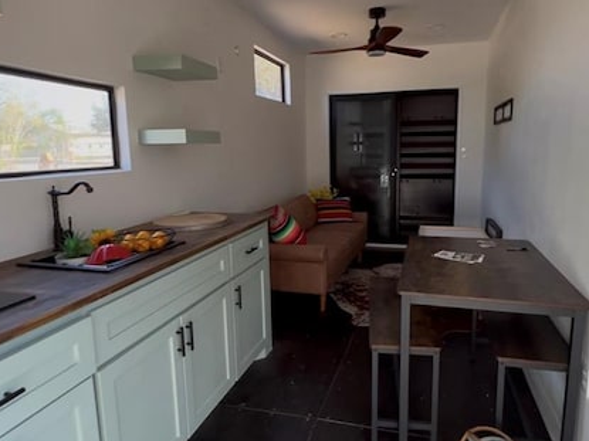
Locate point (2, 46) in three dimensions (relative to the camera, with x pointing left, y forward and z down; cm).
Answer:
(118, 178, -71)

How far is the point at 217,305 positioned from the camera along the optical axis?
2246 millimetres

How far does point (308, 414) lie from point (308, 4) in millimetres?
3233

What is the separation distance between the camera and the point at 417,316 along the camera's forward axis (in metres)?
2.13

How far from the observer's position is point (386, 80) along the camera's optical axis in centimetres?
554

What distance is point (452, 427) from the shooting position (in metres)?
2.15

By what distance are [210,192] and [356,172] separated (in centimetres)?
299

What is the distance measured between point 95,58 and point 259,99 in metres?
2.22

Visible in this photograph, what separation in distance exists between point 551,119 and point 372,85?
3.67 meters

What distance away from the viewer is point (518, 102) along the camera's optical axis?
3102 millimetres

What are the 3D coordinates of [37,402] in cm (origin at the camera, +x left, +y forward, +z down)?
(71, 125, 51)

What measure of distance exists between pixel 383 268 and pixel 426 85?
8.05 feet

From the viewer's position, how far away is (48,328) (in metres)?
1.30

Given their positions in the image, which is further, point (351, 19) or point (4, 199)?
point (351, 19)

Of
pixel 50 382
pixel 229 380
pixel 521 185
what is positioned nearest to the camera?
pixel 50 382

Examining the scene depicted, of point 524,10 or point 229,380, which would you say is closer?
point 229,380

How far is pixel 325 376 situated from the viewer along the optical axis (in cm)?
267

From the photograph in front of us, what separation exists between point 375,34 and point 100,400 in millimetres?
3511

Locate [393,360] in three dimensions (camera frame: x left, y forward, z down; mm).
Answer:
(-634, 2702, 888)

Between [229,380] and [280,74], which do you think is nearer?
[229,380]

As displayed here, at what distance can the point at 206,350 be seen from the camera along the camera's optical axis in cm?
217

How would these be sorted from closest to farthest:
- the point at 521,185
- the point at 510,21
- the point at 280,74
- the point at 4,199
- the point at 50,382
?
the point at 50,382
the point at 4,199
the point at 521,185
the point at 510,21
the point at 280,74

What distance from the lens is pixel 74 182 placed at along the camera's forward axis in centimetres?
215
